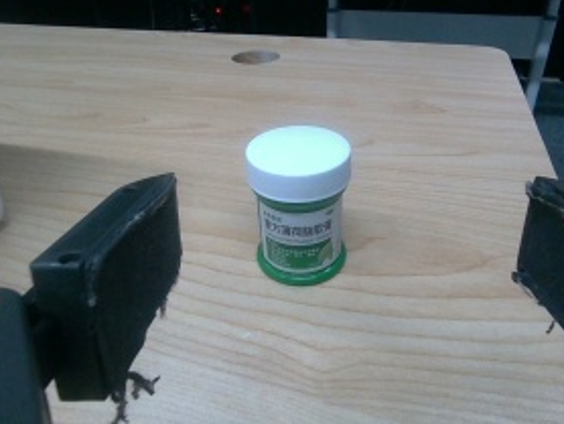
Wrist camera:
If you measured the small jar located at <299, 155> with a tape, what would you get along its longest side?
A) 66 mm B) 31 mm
A)
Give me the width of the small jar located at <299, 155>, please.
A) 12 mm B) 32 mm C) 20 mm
B)
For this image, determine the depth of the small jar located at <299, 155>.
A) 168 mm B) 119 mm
A)
